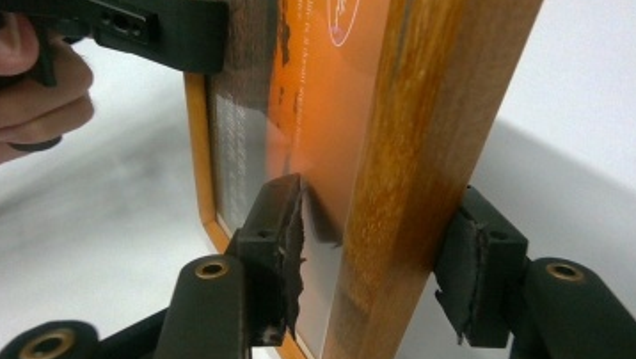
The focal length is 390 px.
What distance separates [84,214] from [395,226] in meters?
0.248

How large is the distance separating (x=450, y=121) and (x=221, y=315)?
0.045 m

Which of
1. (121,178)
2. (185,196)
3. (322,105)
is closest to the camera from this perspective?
(322,105)

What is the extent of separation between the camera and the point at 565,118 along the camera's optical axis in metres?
0.195

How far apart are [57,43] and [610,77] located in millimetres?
270

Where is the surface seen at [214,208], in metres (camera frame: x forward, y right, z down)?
(0.206, -0.055, 0.016)

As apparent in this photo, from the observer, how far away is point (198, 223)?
0.723ft

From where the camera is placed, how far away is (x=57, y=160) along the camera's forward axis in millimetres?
301

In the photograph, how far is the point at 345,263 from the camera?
81 mm

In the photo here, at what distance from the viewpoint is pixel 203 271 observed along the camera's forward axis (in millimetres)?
66

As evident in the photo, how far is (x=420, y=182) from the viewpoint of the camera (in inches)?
2.56

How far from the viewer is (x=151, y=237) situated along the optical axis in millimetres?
224

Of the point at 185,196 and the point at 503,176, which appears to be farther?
the point at 185,196

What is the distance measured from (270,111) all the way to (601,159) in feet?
0.528

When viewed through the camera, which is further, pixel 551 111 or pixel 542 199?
pixel 551 111

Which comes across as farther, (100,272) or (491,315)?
(100,272)

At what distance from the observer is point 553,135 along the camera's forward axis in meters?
0.190

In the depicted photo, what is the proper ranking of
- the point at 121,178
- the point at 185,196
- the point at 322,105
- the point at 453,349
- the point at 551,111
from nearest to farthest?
the point at 322,105
the point at 453,349
the point at 551,111
the point at 185,196
the point at 121,178

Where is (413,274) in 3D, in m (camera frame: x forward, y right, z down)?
(0.082, 0.021, 0.020)

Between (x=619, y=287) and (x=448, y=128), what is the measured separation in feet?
0.433

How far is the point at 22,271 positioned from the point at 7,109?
0.120 m

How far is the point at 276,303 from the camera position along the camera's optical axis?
0.073 meters

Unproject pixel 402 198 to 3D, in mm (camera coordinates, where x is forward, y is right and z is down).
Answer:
(65, 14, 3)
